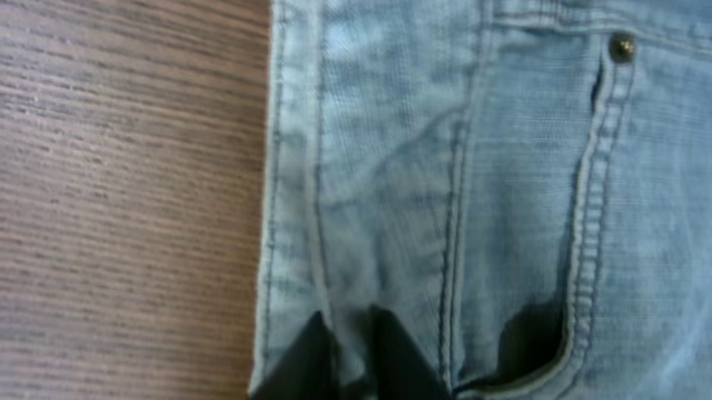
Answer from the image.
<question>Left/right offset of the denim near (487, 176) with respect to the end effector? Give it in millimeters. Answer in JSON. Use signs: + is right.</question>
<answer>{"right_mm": 40}</answer>
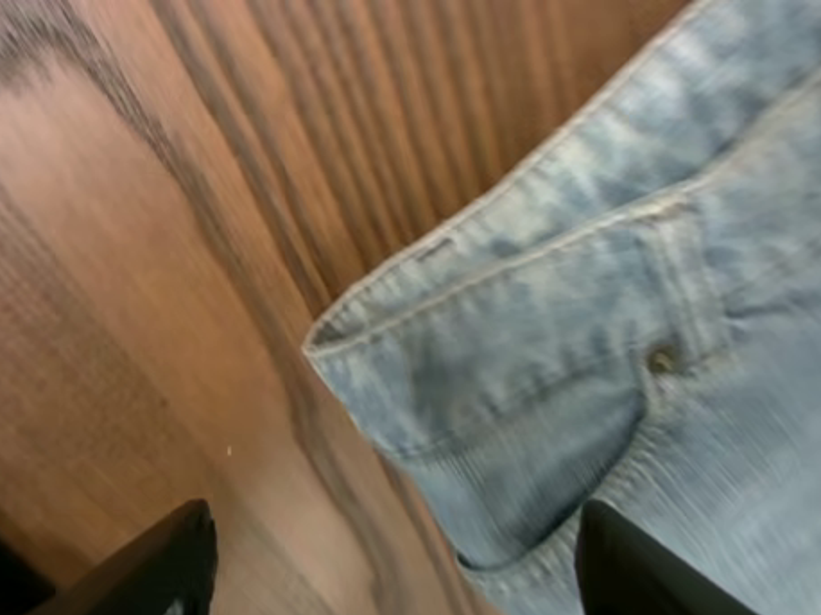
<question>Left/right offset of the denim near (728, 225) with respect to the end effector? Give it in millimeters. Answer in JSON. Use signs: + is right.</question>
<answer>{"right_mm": 92}</answer>
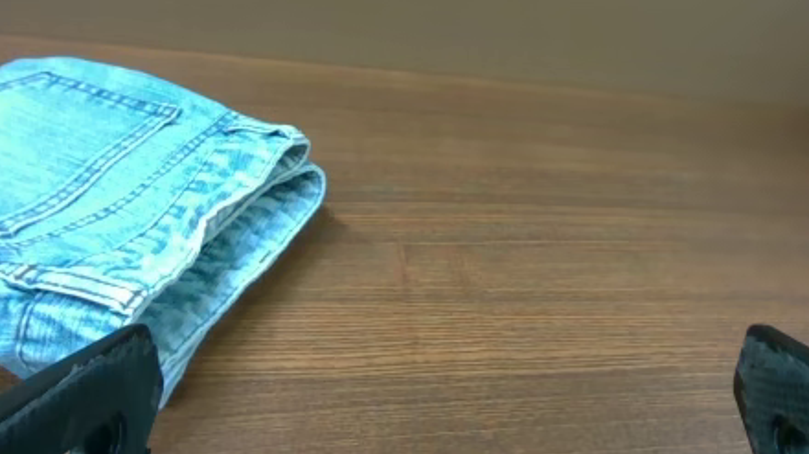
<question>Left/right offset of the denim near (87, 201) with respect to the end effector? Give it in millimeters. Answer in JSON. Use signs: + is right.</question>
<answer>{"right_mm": -196}</answer>
